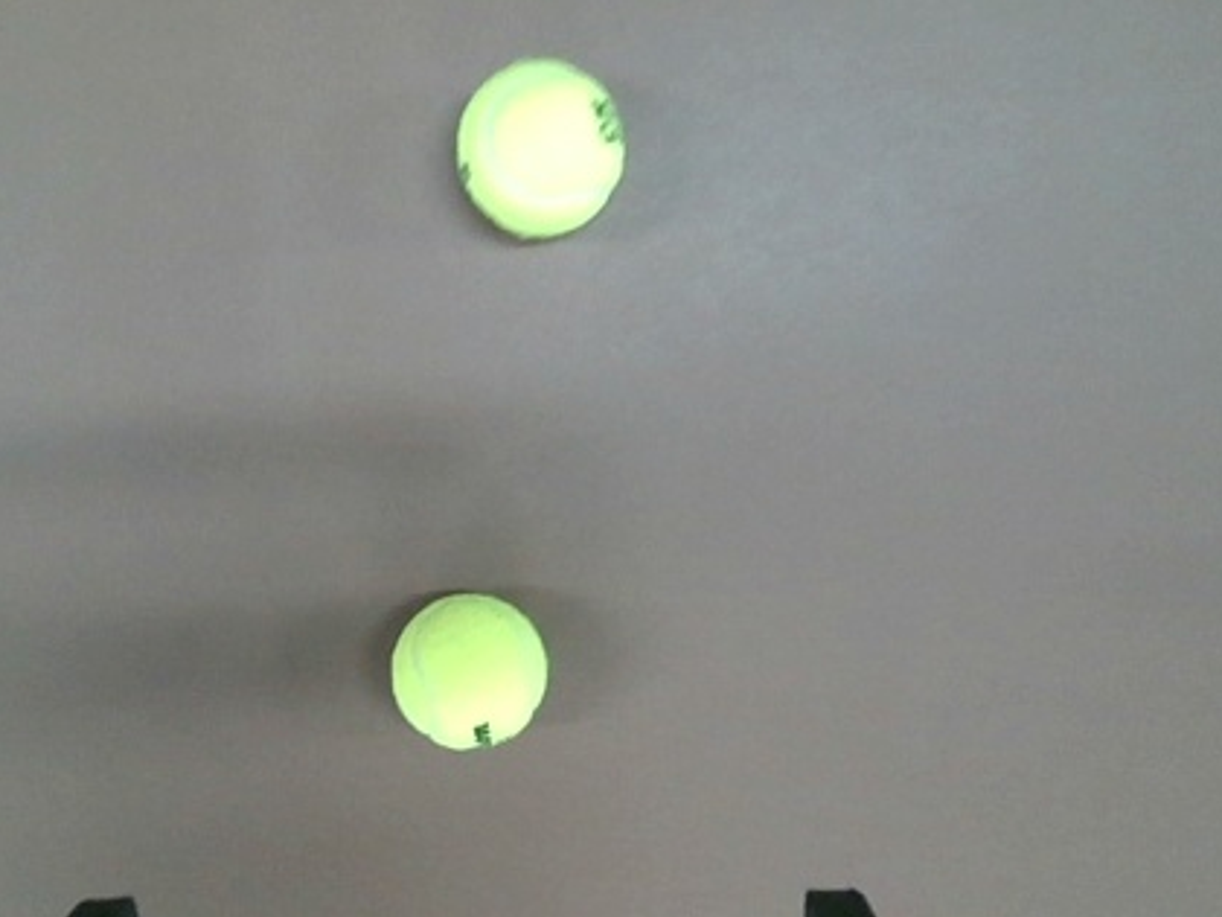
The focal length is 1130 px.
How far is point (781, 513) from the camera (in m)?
0.521
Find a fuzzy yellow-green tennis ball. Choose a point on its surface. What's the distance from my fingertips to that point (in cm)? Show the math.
Where the fingertips would meet: at (473, 912), depth ≈ 16.4 cm
Fuzzy yellow-green tennis ball: at (466, 656), depth ≈ 47.5 cm
Ahead = object depth - fingertip depth = 47.5 - 16.4 = 31.1 cm
Right of the fingertips ≈ -2.3 cm
Down from the fingertips ≈ 0.5 cm
Distance = sqrt(ahead^2 + right^2 + down^2) = sqrt(31.1^2 + (-2.3)^2 + 0.5^2) = 31.2 cm
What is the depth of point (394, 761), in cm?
54.2
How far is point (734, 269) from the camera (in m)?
0.500
